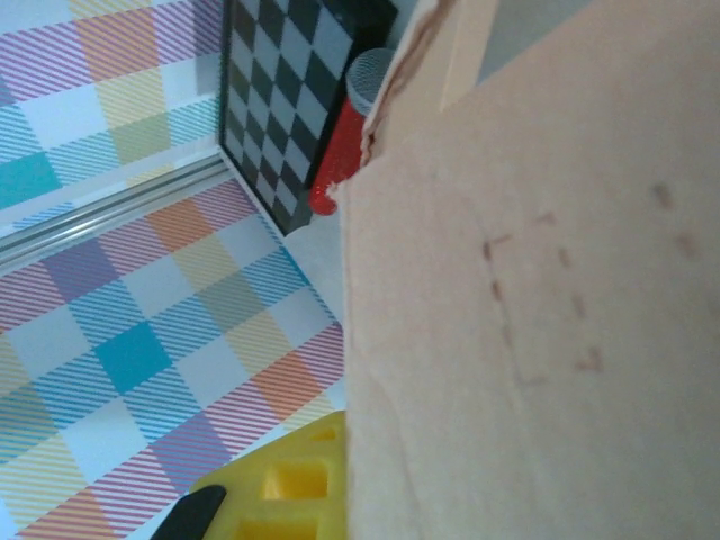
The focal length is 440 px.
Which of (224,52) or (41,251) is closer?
(224,52)

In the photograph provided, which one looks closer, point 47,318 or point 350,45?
point 350,45

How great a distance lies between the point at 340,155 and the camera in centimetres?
43.0

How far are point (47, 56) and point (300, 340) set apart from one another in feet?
1.72

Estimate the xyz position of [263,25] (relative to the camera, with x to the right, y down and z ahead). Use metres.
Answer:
(-0.087, -0.235, 0.419)

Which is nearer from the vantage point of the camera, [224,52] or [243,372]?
[224,52]

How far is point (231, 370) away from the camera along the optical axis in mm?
722

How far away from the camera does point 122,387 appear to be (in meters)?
0.67

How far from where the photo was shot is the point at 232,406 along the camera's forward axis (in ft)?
2.30

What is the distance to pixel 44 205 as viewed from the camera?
2.224 ft

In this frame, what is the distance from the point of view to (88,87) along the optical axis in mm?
557

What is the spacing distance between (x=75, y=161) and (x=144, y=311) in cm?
24.9

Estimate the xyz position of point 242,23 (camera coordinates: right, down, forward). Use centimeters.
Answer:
(-11.5, -25.4, 44.7)

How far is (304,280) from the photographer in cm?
82.0

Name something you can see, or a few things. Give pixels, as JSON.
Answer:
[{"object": "sheet", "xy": [529, 282]}]

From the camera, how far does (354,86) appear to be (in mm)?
343

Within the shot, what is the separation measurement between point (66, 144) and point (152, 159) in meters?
0.15
